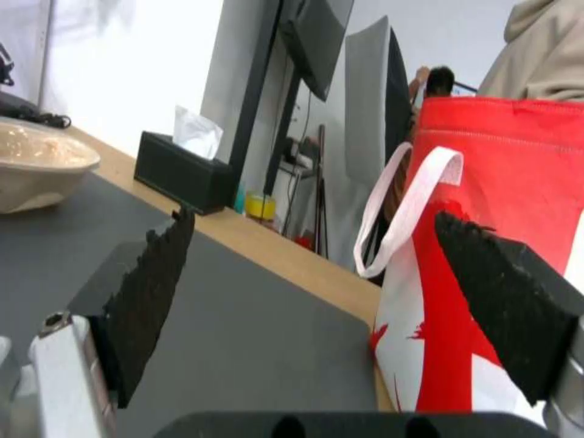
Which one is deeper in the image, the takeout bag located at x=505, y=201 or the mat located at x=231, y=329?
The mat
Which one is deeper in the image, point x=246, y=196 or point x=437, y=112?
Point x=246, y=196
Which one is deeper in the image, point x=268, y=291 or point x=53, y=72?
Point x=53, y=72
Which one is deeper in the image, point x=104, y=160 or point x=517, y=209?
Point x=104, y=160
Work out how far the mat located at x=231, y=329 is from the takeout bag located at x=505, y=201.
328 mm
